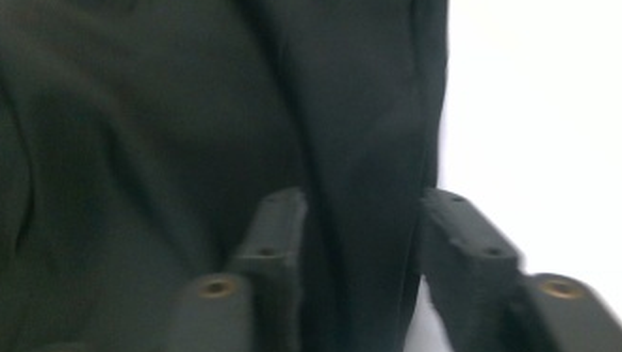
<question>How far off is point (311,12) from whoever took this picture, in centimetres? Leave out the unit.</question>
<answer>19.4</answer>
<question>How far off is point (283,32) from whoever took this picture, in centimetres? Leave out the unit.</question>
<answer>18.8</answer>
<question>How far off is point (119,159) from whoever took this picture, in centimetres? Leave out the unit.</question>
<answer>16.3</answer>
